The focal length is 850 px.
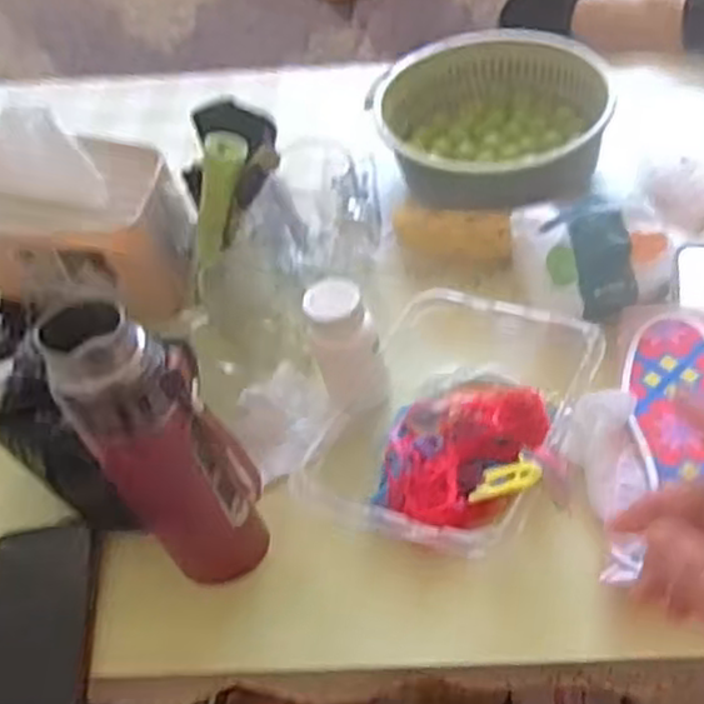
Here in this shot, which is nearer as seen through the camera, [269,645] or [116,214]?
[269,645]

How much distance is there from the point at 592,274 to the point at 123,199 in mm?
411

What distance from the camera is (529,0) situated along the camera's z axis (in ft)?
3.424

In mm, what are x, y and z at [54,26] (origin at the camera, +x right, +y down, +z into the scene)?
(-431, -474, 1598)

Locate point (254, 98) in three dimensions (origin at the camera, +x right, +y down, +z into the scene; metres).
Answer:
(-0.094, -0.269, 1.083)

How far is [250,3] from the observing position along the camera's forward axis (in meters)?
1.521

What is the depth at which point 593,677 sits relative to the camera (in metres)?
0.541

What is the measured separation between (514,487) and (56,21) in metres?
1.290

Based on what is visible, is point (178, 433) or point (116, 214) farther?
point (116, 214)

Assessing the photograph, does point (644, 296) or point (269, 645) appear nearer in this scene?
point (269, 645)

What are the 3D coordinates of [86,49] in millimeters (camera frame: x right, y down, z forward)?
(-384, -443, 1587)

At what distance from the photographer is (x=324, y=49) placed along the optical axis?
1507mm

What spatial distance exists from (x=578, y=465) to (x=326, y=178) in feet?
1.425

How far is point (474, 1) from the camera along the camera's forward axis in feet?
4.843

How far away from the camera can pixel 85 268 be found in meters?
0.826

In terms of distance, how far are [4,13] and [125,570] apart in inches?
47.37

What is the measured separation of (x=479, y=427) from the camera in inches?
25.43

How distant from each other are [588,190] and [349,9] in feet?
2.536

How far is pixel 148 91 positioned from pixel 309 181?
12.29 inches

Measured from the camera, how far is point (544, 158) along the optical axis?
0.841m

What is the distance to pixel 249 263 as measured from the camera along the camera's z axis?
0.756m

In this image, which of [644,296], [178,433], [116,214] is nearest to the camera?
[178,433]

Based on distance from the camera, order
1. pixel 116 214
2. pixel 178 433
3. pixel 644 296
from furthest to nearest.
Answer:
pixel 116 214
pixel 644 296
pixel 178 433
